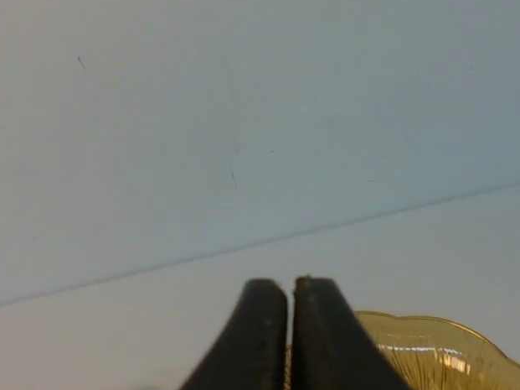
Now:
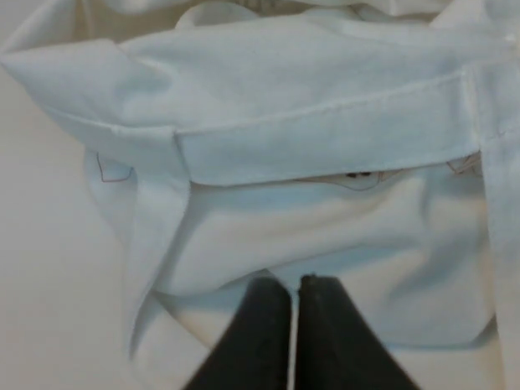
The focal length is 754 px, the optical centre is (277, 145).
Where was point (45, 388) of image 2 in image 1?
out of view
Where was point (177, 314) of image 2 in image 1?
out of view
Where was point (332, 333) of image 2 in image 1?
on the gripper
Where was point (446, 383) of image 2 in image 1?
out of view
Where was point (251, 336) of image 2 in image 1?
on the gripper
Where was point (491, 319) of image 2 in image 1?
out of view
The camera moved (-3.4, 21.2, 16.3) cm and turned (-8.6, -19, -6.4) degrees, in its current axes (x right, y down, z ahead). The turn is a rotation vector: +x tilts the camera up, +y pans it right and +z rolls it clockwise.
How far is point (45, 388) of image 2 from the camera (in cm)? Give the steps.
In image 1: out of view, so can't triangulate
Depth by eye ≈ 26.5 cm
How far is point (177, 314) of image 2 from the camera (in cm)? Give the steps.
In image 1: out of view, so can't triangulate
Depth by eye ≈ 28.8 cm
